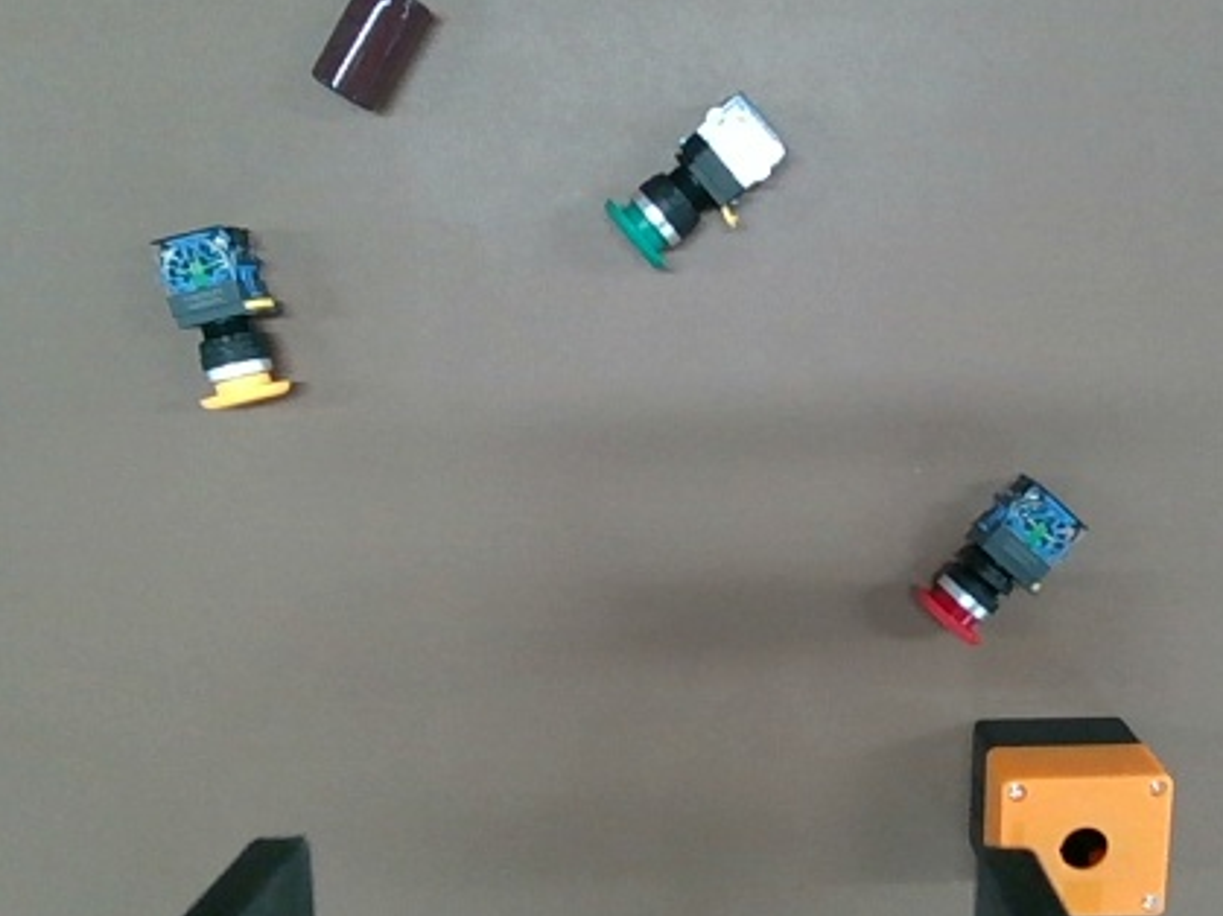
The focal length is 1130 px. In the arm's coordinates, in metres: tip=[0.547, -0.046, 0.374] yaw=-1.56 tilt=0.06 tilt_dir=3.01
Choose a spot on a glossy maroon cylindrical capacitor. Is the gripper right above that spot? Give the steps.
Glossy maroon cylindrical capacitor: at (366, 53)
Spot straight below the gripper: (704, 446)
Error right in the image ≈ -0.139 m
Error up in the image ≈ 0.176 m
Image right, in the arm's axes = (cos(yaw), sin(yaw)) = (cos(-1.56), sin(-1.56)) = (0.011, -1.000)
Image up, in the arm's axes = (-sin(yaw), cos(yaw)) = (1.000, 0.011)
Move = error right · image right + error up · image up = -0.139 · (0.011, -1.000) + 0.176 · (1.000, 0.011) = (0.174, 0.141) m
Goal = tip + move = (0.547, -0.046) + (0.174, 0.141) = (0.721, 0.095) m
Distance to move = √(0.174² + 0.141²) = 0.224 m
Lined up (within 0.02 m)? 0.224 ≥ 0.02, so no
